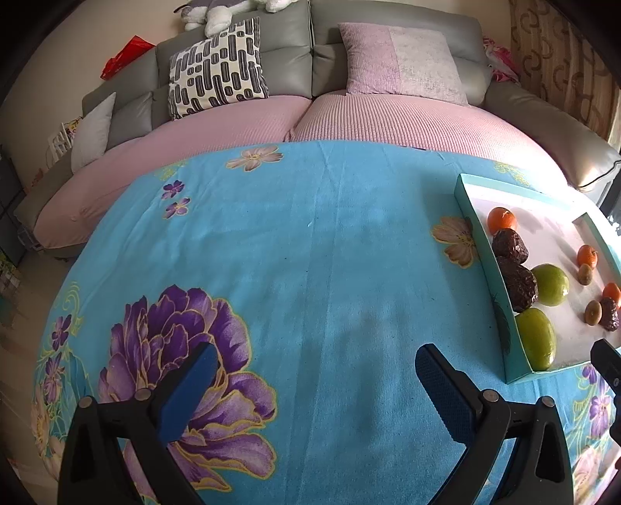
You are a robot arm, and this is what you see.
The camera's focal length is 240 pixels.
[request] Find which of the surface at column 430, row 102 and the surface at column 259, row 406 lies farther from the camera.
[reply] surface at column 430, row 102
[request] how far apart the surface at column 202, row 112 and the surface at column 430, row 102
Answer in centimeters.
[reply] 71.5
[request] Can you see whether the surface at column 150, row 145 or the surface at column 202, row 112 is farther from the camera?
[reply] surface at column 202, row 112
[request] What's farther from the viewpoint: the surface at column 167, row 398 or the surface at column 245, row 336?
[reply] surface at column 245, row 336
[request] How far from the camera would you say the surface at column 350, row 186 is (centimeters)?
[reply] 26.5
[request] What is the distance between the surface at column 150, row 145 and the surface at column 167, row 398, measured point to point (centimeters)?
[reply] 76.4
